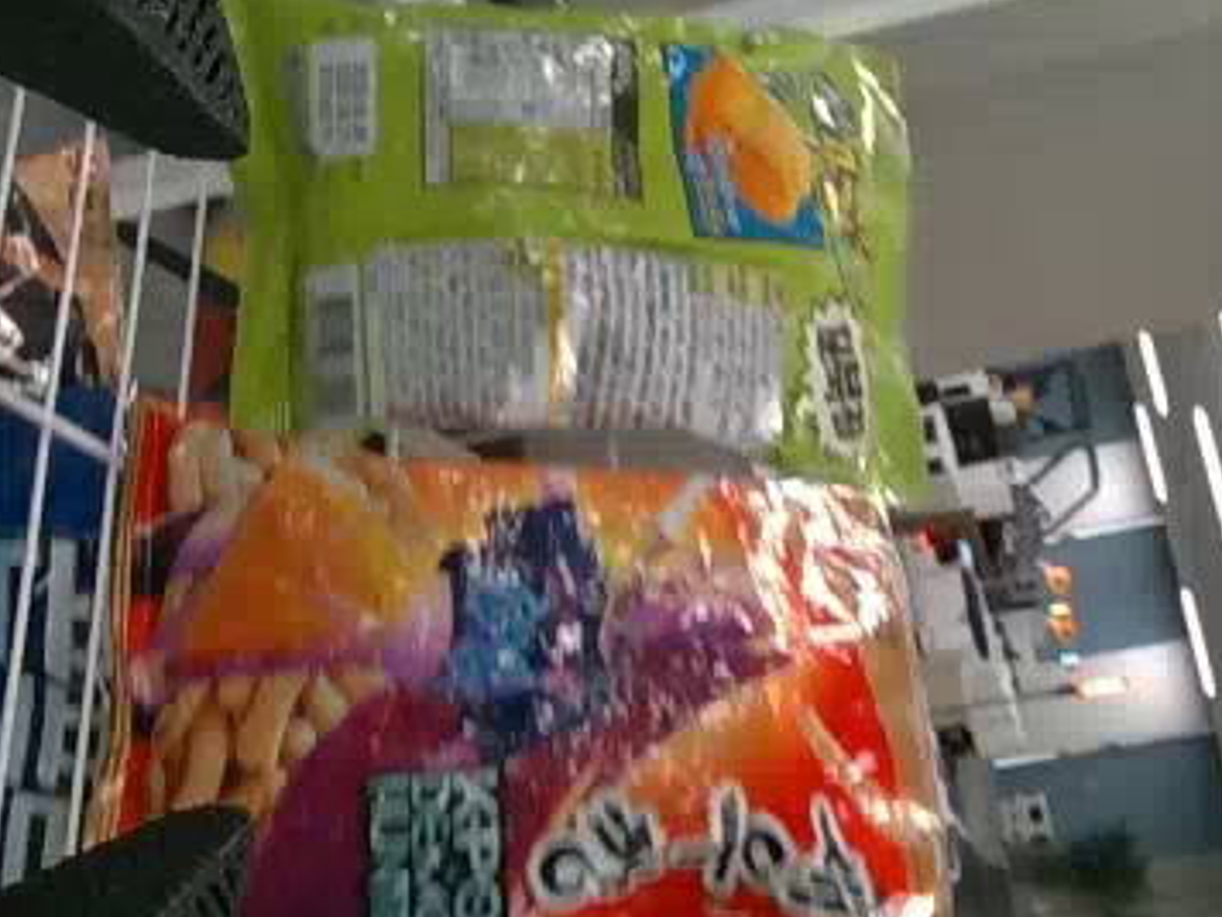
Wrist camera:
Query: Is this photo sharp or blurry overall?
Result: Rather blurry
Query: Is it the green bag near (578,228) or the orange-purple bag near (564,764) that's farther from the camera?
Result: the green bag
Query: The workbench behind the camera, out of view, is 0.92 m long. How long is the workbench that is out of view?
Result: The workbench is 0.92 m long.
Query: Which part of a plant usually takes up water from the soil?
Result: The roots
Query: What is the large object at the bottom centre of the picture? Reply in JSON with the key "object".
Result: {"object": "shiny snack bag"}
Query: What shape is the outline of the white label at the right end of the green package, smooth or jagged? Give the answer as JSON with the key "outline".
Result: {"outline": "jagged"}
